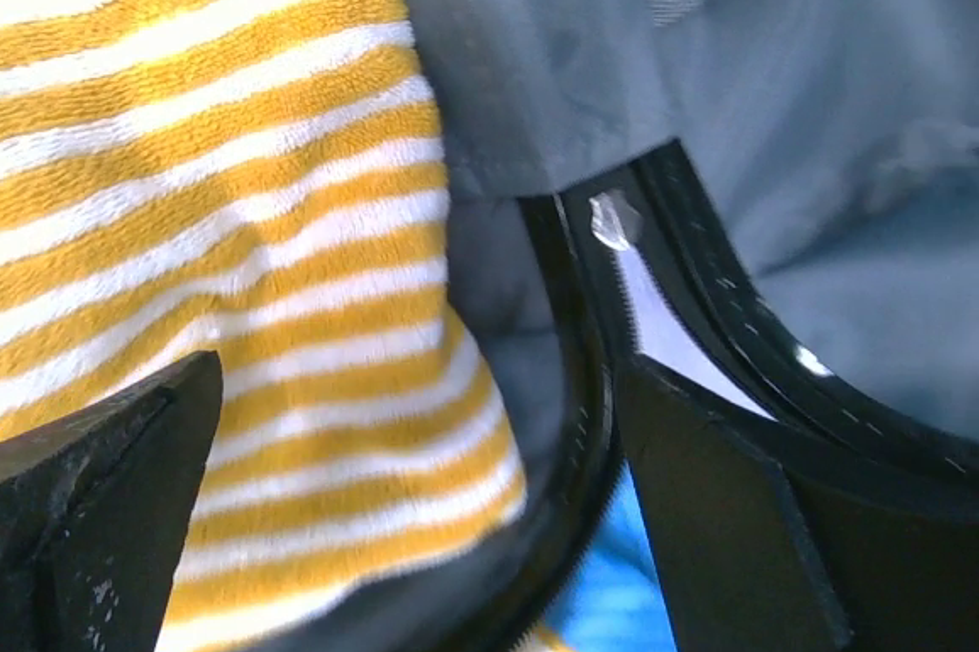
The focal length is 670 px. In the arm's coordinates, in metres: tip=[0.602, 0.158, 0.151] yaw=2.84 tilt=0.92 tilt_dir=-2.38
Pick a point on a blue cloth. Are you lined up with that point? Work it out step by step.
Blue cloth: at (608, 615)
Going straight down, the gripper lands at: (369, 343)
Gap right in the image ≈ 0.121 m
Gap up in the image ≈ -0.131 m
Image right, in the arm's axes = (cos(yaw), sin(yaw)) = (cos(2.84), sin(2.84)) = (-0.955, 0.297)
Image up, in the arm's axes = (-sin(yaw), cos(yaw)) = (-0.297, -0.955)
Move = gap right * image right + gap up * image up = 0.121 * (-0.955, 0.297) + (-0.131) * (-0.297, -0.955) = (-0.077, 0.161) m
Goal = tip + move = (0.602, 0.158) + (-0.077, 0.161) = (0.525, 0.319) m
Length of the move = sqrt((-0.077)^2 + 0.161^2) = 0.178 m
Lined up (within 0.02 m)? 0.178 >= 0.02, so no
